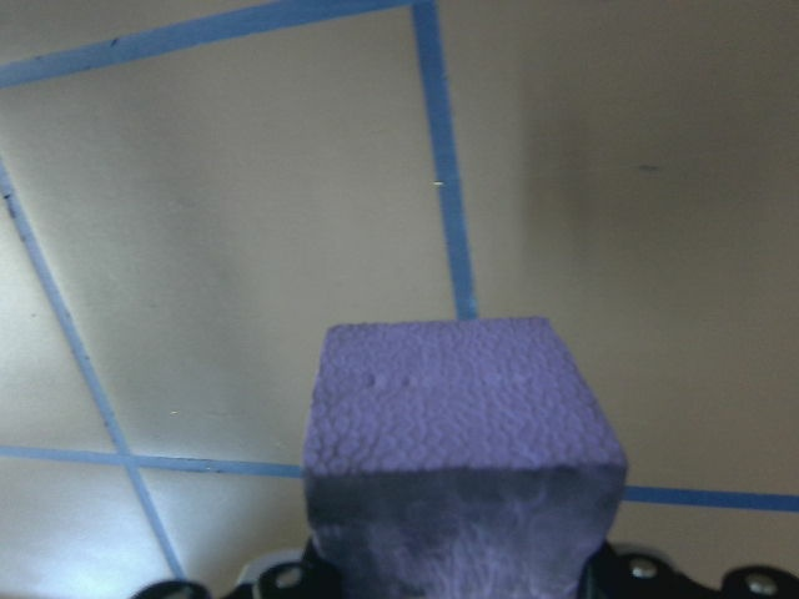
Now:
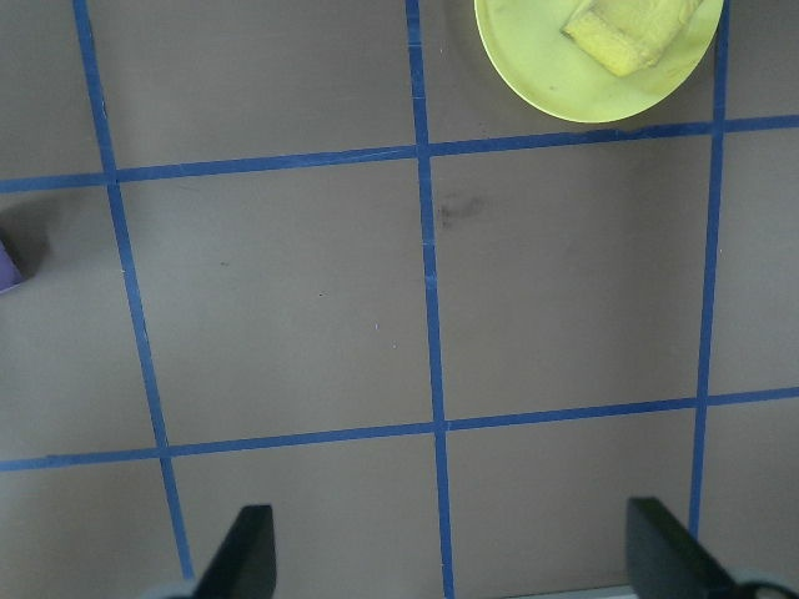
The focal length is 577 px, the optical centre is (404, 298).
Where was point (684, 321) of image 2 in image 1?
out of view
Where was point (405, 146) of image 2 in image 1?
out of view
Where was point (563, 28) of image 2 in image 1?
out of view
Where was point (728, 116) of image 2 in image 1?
out of view
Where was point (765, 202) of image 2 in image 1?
out of view
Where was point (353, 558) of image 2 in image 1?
out of view
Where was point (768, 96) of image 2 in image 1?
out of view
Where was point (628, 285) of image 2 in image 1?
out of view
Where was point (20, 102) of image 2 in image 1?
out of view
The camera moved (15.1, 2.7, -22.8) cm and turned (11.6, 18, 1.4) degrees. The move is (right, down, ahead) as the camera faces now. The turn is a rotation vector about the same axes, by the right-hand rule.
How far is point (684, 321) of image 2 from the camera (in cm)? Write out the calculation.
Same point in image 1: out of view, so can't triangulate
Estimated depth ≈ 49.9 cm
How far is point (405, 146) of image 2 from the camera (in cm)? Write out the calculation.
Same point in image 1: out of view, so can't triangulate
Estimated depth ≈ 45.1 cm
